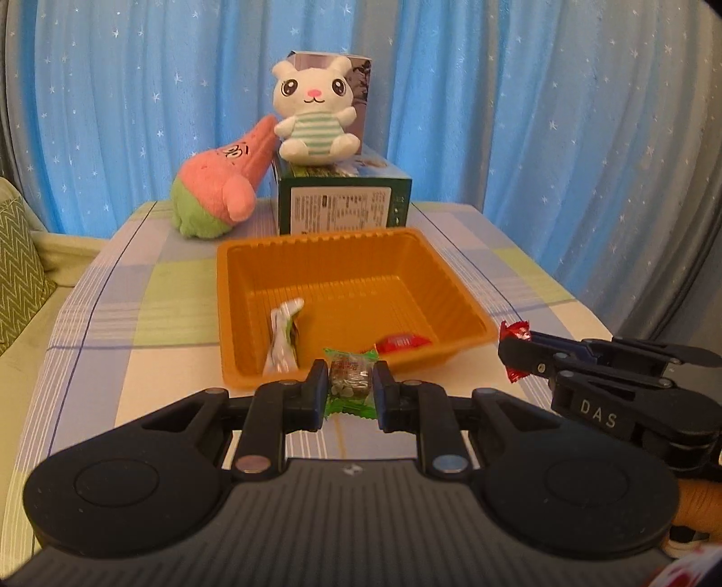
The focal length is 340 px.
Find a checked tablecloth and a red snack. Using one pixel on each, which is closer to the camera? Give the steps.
Checked tablecloth: pixel (136, 316), depth ≈ 36.3 cm
Red snack: pixel (402, 342), depth ≈ 32.5 cm
Comparison: 32.5 < 36.3
Closer: red snack
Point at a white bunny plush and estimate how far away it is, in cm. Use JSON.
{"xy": [316, 118], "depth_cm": 44.1}
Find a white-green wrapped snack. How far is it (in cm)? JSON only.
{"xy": [282, 343], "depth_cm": 33.2}
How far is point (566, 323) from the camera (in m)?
0.45
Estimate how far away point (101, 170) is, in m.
0.82
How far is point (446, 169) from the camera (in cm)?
81.1
